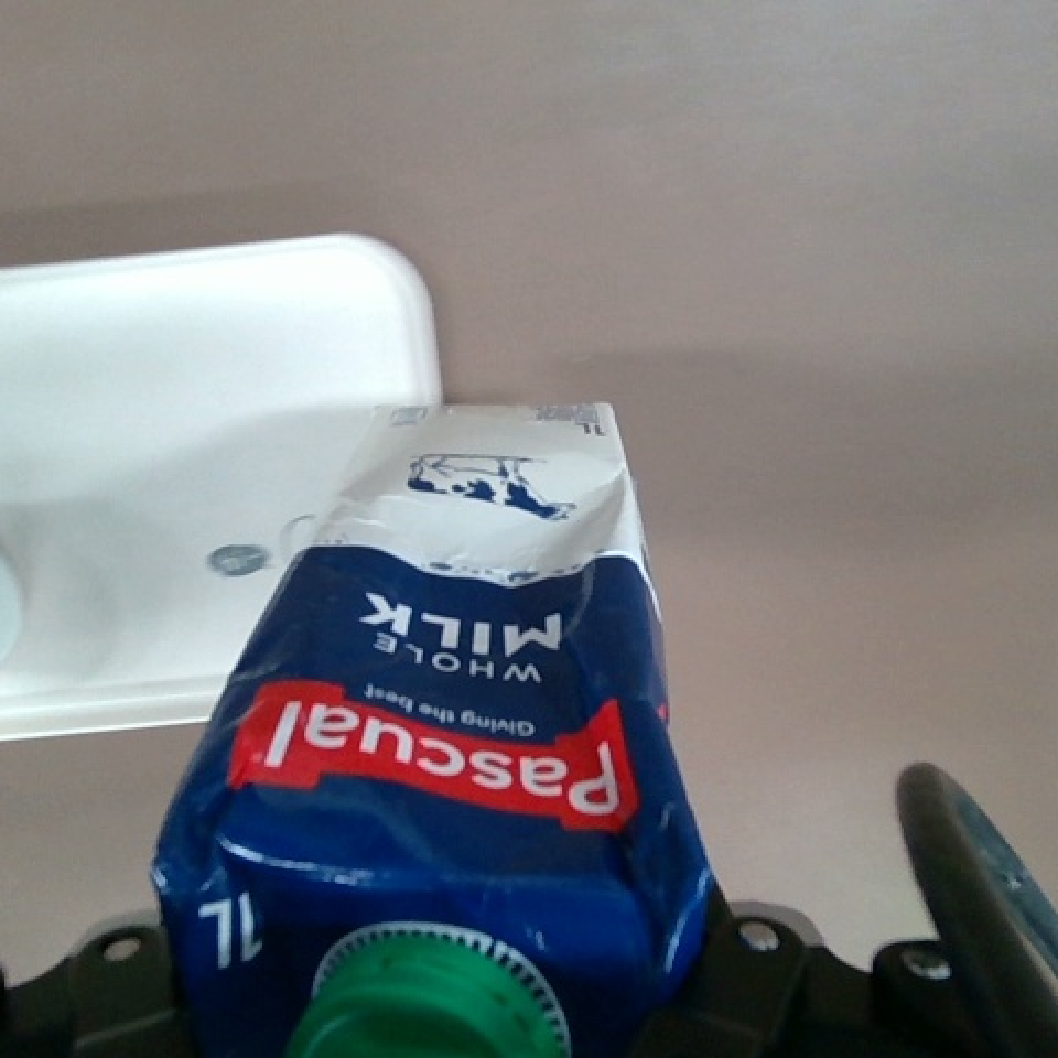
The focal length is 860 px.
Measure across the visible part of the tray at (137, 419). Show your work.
Physical size ≈ 22.3 cm
Edges: (103, 260), (149, 725)
Apparent size = √((149 - 103)² + (725 - 260)²) = 467 px
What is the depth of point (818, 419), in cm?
38.5
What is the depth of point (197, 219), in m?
0.343
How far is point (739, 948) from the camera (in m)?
0.107
